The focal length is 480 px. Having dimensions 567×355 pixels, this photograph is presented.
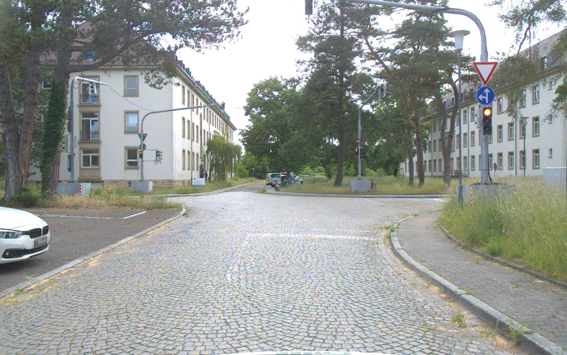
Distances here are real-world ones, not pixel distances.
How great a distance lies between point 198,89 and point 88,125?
14.9 meters

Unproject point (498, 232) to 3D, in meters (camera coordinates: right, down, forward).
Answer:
(3.93, 1.03, 8.93)

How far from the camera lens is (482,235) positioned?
918 cm

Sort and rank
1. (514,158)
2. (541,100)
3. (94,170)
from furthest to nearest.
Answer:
(514,158)
(541,100)
(94,170)

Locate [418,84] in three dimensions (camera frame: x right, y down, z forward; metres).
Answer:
(9.78, -6.40, 35.70)

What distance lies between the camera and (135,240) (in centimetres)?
1238

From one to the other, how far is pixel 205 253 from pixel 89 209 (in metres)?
12.3

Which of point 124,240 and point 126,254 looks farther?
point 124,240

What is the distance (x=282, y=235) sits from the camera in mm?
12385

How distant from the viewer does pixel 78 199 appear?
22.9 m

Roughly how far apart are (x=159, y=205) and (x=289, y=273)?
14.0 metres

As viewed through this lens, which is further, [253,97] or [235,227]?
[253,97]

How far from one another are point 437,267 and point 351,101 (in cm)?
3719

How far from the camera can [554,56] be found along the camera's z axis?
18.1m

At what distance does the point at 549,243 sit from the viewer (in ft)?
22.5

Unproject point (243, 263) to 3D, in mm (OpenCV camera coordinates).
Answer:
(-783, 1486, 8357)

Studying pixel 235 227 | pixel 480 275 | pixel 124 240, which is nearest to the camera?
pixel 480 275

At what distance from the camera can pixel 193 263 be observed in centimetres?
844

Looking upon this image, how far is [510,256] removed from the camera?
7698 millimetres

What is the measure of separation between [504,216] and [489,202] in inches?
15.8

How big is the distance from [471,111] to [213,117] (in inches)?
1595

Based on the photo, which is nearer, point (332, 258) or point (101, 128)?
point (332, 258)

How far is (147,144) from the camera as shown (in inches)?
1904
